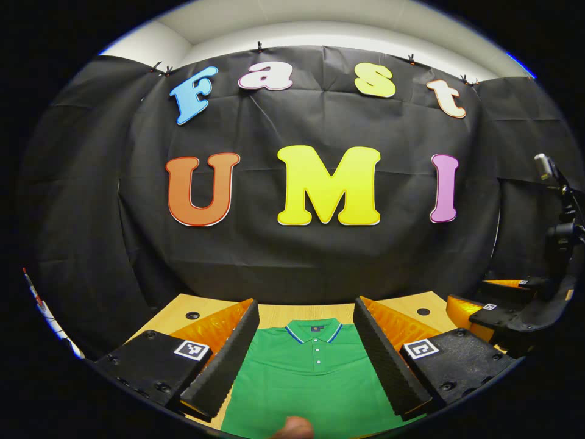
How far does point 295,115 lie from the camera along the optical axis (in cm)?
61.8

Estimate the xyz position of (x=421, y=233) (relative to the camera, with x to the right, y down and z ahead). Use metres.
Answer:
(0.463, 0.057, 0.588)

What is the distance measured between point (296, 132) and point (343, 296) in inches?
27.63

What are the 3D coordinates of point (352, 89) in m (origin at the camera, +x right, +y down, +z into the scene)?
(0.219, -0.583, 0.580)

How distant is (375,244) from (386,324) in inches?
22.73

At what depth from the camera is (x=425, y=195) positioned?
1.882ft

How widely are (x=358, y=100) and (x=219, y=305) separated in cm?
102.7

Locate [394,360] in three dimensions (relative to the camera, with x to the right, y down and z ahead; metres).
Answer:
(0.043, 0.071, 0.056)

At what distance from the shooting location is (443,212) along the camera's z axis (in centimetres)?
56.1

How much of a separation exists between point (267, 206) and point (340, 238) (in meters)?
0.273

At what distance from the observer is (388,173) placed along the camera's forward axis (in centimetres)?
61.1

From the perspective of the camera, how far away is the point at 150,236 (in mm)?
623

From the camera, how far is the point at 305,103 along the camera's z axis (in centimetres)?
60.7

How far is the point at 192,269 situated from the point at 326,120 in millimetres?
801

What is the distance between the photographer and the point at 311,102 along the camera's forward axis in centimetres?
60.5

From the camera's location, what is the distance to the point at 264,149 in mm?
644

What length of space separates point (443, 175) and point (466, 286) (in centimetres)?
59.5

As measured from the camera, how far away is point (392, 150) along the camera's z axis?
0.600m
